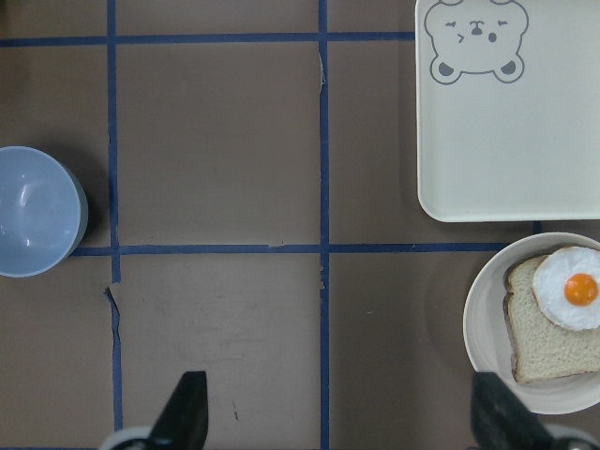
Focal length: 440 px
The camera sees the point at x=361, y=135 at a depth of 48.5 cm.
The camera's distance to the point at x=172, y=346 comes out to 50.6 cm.
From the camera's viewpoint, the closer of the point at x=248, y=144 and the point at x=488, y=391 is the point at x=488, y=391.
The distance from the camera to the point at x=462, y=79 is 47.6 cm.
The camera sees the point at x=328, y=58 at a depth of 47.8 cm.
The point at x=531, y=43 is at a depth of 47.1 cm.
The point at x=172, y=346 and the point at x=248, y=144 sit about 24.7 cm from each other.
